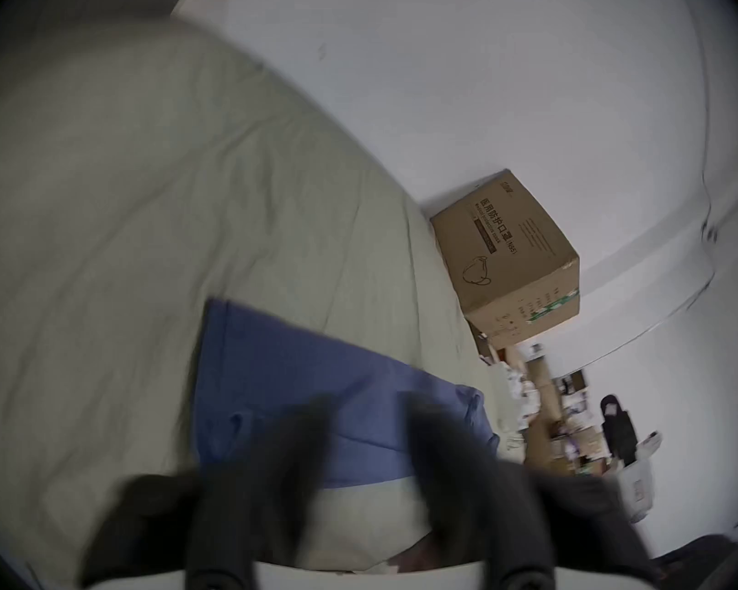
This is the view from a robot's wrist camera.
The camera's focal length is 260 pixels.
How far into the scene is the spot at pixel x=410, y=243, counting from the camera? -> 77.6 cm
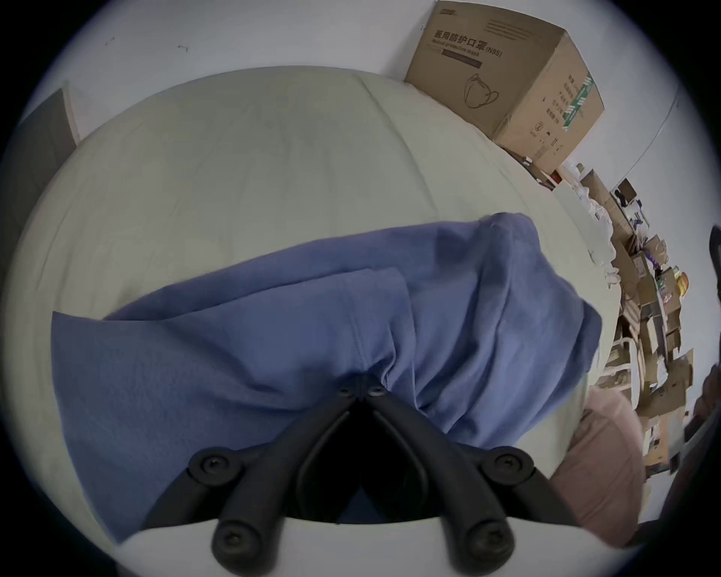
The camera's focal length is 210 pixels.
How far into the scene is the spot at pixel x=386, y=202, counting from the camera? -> 16.6 cm
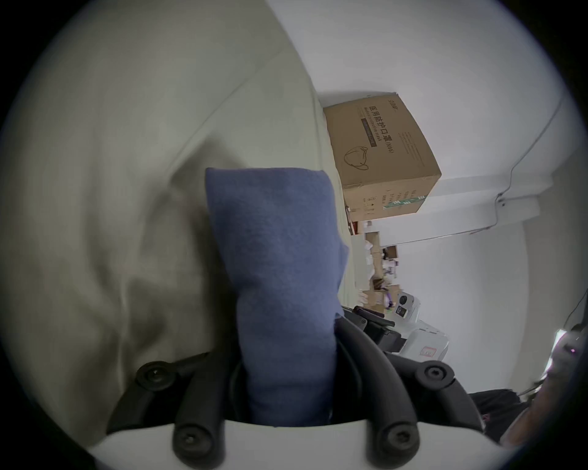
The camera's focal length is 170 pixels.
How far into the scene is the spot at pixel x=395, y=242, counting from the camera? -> 273.1 cm
